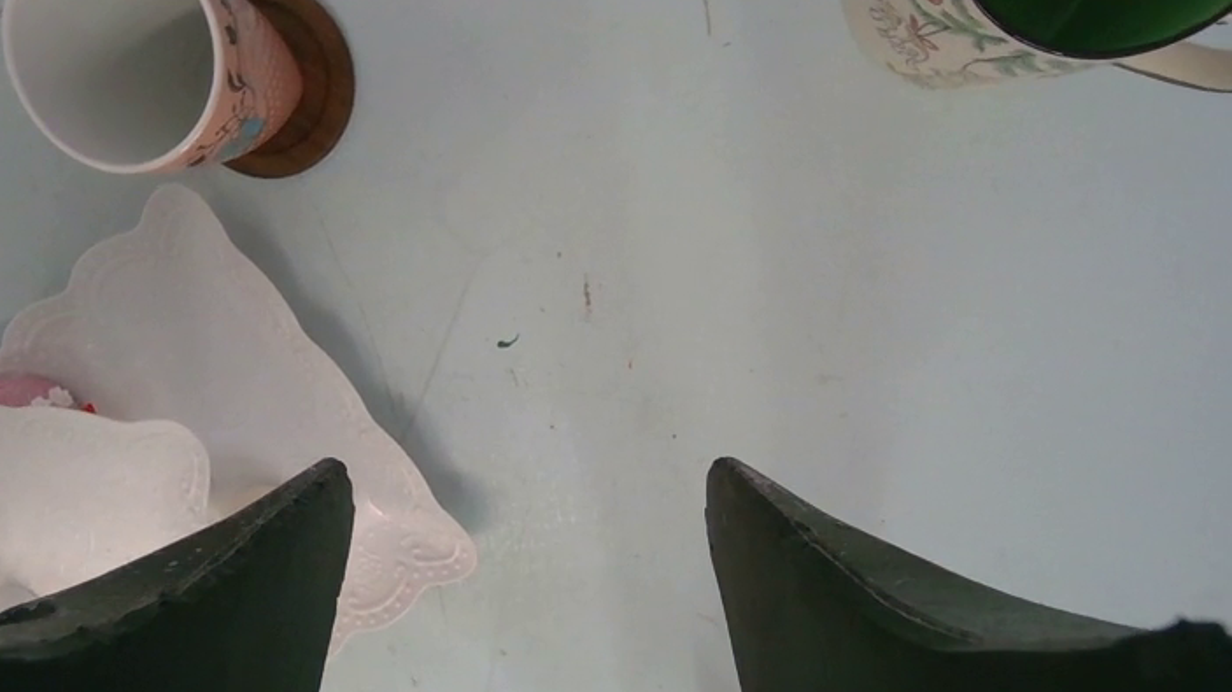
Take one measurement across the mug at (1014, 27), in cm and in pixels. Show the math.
Physical size ≈ 12.6 cm
Endpoints: (850, 27), (1208, 27)
Size in the image = 1208 - 850 = 358 px
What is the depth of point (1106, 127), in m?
0.330
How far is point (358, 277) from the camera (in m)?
0.385
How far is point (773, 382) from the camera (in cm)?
37.7
